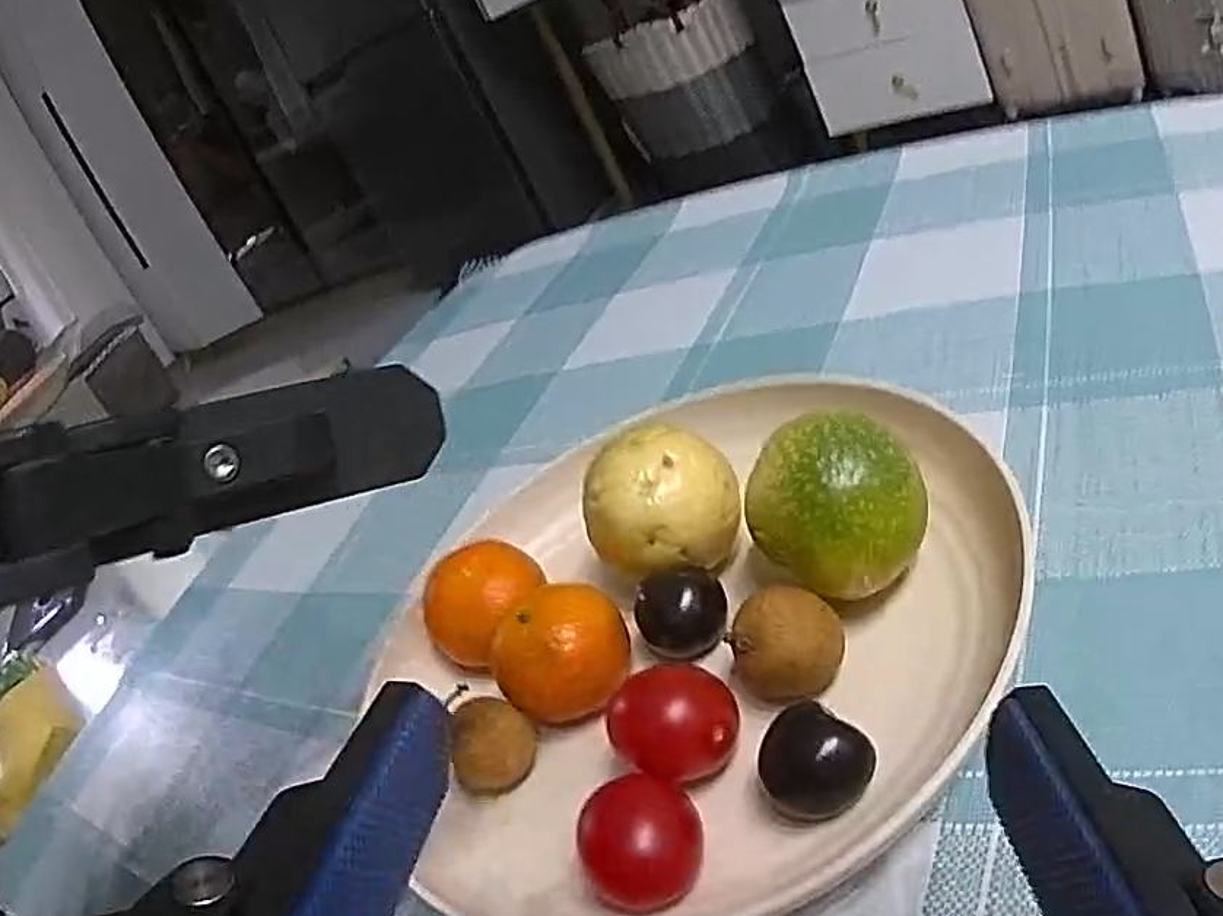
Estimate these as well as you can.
- Planning a pinch grasp: is the dark round fruit at <818, 767> narrower than the 50 mm finger gap? (yes/no)
- Yes.
- Where along the depth axis is the cream plate, counting from the camera?
- 218 mm.
